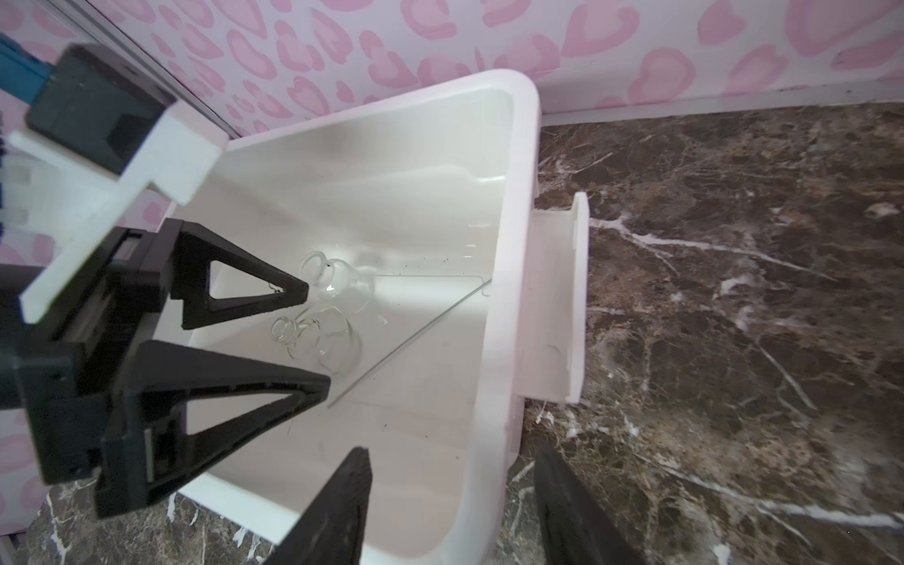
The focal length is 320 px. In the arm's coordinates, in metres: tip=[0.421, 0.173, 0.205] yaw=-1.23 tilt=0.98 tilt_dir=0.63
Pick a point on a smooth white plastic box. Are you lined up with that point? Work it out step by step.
Smooth white plastic box: pixel (519, 161)
Spot straight below the gripper: (470, 461)
Offset right in the image ≈ 0.031 m
Offset up in the image ≈ 0.121 m
Image right, in the arm's axes = (cos(yaw), sin(yaw)) = (cos(-1.23), sin(-1.23)) = (0.334, -0.942)
Image up, in the arm's axes = (-sin(yaw), cos(yaw)) = (0.942, 0.334)
Move = offset right * image right + offset up * image up = 0.031 * (0.334, -0.942) + 0.121 * (0.942, 0.334) = (0.124, 0.011) m
Goal = tip + move = (0.421, 0.173) + (0.124, 0.011) = (0.545, 0.184) m
Length of the move = sqrt(0.124^2 + 0.011^2) = 0.124 m
Lined up (within 0.02 m)? 0.124 >= 0.02, so no
